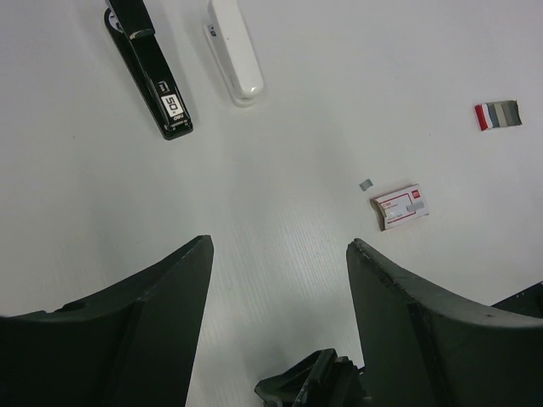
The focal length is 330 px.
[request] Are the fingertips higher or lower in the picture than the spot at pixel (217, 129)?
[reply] lower
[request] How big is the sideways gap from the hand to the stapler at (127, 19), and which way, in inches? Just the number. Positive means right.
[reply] -5.3
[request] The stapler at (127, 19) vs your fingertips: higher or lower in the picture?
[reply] higher
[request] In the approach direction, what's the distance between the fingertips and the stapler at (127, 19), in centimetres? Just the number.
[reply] 22.7
